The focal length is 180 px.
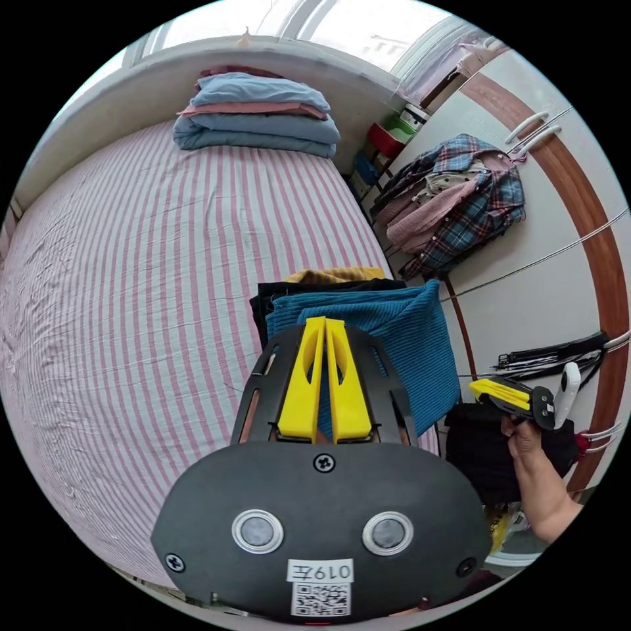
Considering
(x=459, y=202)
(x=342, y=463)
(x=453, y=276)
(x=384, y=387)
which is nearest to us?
(x=342, y=463)

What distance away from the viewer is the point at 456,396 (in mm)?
267

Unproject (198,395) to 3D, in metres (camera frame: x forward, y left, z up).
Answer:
(0.283, 0.226, -0.139)

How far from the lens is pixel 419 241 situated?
2.505 feet

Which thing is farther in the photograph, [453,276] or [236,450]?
[453,276]

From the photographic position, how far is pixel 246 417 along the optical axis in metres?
0.066

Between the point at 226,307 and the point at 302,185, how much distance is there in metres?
0.439

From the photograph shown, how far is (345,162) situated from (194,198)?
1712 mm

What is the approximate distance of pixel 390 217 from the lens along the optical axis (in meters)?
0.901

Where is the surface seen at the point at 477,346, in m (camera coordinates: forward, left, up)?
(0.802, -0.887, -0.142)

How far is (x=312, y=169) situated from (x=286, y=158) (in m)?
0.102

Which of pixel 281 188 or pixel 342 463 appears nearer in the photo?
pixel 342 463

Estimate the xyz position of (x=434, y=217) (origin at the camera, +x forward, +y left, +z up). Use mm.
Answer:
(629, -496, 445)

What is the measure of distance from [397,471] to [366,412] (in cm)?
2.7

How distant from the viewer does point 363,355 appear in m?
0.092

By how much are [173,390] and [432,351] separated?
0.471m

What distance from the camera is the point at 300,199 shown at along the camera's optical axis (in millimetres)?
463

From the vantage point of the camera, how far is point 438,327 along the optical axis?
0.937 feet

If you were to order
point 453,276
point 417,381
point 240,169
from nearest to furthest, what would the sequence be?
point 417,381 < point 240,169 < point 453,276

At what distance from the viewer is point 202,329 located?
314mm

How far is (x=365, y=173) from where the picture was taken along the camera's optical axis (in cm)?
132.5

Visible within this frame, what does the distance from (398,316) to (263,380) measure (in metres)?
0.221
